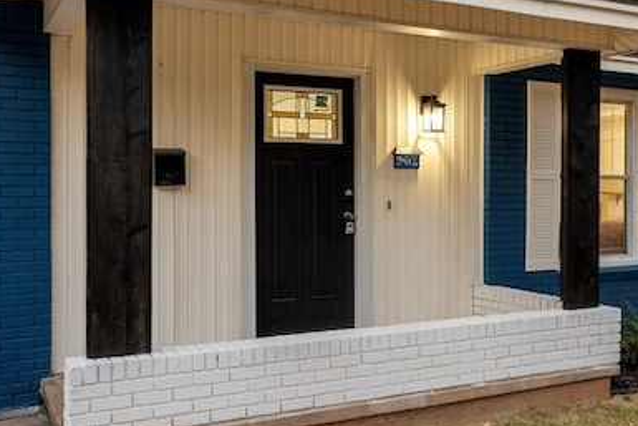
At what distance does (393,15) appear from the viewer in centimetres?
358

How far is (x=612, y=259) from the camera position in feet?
19.7

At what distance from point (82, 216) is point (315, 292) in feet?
5.47

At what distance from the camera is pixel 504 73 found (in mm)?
5205

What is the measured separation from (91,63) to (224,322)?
81.4 inches

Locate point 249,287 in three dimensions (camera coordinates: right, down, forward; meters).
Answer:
(-0.46, 0.49, 4.40)

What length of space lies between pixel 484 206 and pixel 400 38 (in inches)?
58.0

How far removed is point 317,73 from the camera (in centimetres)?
457

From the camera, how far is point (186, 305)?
4200 mm

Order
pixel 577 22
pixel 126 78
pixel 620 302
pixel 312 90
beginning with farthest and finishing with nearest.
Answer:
pixel 620 302 > pixel 312 90 > pixel 577 22 > pixel 126 78

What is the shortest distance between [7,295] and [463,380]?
8.63 feet

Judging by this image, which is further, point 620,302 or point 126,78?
point 620,302

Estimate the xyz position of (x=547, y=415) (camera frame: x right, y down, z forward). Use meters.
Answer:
(1.37, 1.21, 4.12)

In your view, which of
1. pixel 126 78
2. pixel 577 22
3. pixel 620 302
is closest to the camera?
pixel 126 78

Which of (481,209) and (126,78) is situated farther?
(481,209)

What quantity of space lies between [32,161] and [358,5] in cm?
203

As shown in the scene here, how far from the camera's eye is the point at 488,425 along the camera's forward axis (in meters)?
3.95

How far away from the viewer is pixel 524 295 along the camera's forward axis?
4.75 metres

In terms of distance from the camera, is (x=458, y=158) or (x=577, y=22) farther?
(x=458, y=158)

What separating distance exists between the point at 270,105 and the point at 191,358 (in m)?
2.01

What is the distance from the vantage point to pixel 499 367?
158 inches

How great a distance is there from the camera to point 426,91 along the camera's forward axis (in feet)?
16.2

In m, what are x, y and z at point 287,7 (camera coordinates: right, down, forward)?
(-0.16, -1.02, 3.26)
